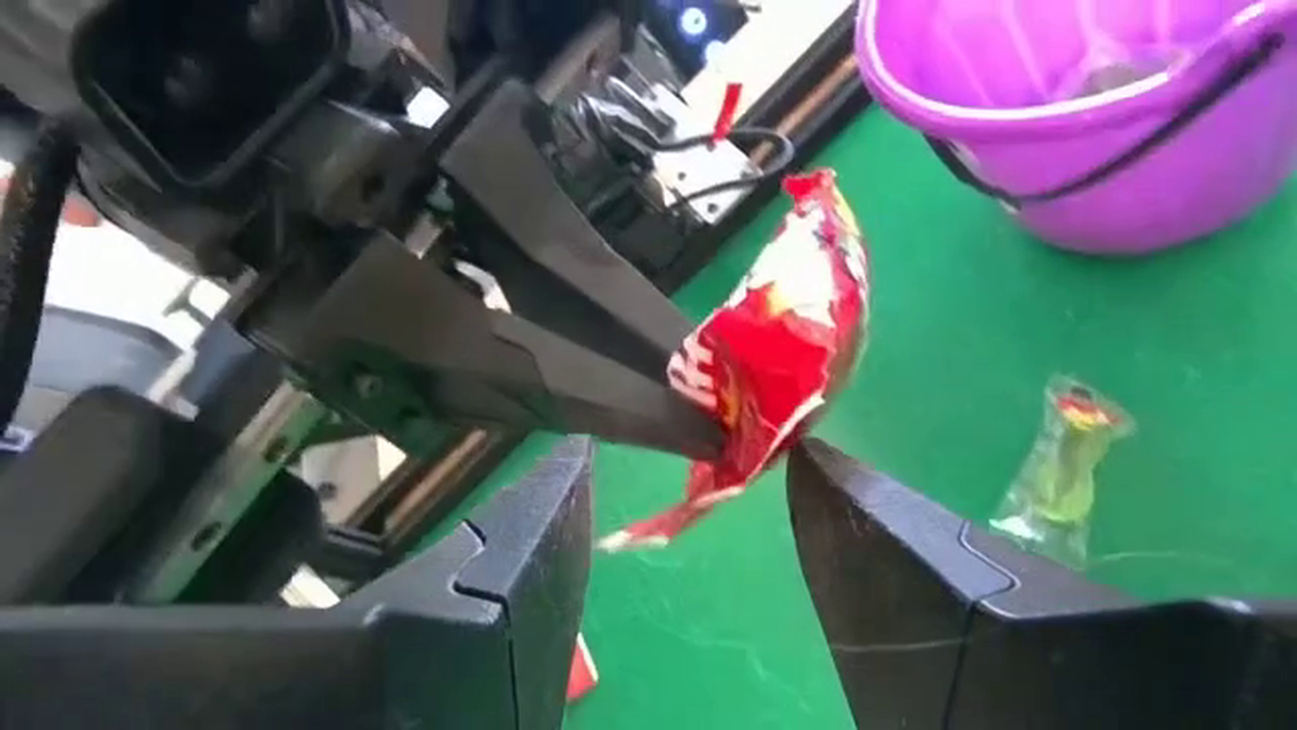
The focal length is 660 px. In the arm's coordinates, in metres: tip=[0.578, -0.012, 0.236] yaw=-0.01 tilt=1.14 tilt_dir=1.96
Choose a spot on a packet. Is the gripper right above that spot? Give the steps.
Packet: at (781, 366)
Spot straight below the gripper: (1058, 684)
Gap right in the picture ≈ 0.019 m, after correcting for the viewing angle (in raw pixels, the point is left of the landing spot)
Gap up in the picture ≈ 0.011 m
Picture right, in the arm's axes = (cos(yaw), sin(yaw)) = (cos(-0.01), sin(-0.01)) = (1.000, -0.010)
Picture up, in the arm's axes = (-sin(yaw), cos(yaw)) = (0.010, 1.000)
Move = gap right × picture right + gap up × picture up = 0.019 × (1.000, -0.010) + 0.011 × (0.010, 1.000) = (0.019, 0.011) m
Goal = tip + move = (0.578, -0.012) + (0.019, 0.011) = (0.597, -0.001) m
Length of the move = √(0.019² + 0.011²) = 0.022 m
Lined up (within 0.02 m)? 0.022 ≥ 0.02, so no
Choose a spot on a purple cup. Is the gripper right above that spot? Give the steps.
Purple cup: at (1135, 173)
Spot straight below the gripper: (1058, 684)
Gap right in the picture ≈ 0.092 m
Gap up in the picture ≈ 0.131 m
Picture right, in the arm's axes = (cos(yaw), sin(yaw)) = (cos(-0.01), sin(-0.01)) = (1.000, -0.010)
Picture up, in the arm's axes = (-sin(yaw), cos(yaw)) = (0.010, 1.000)
Move = gap right × picture right + gap up × picture up = 0.092 × (1.000, -0.010) + 0.131 × (0.010, 1.000) = (0.093, 0.130) m
Goal = tip + move = (0.578, -0.012) + (0.093, 0.130) = (0.671, 0.118) m
Length of the move = √(0.093² + 0.130²) = 0.160 m
Lined up (within 0.02 m)? 0.160 ≥ 0.02, so no
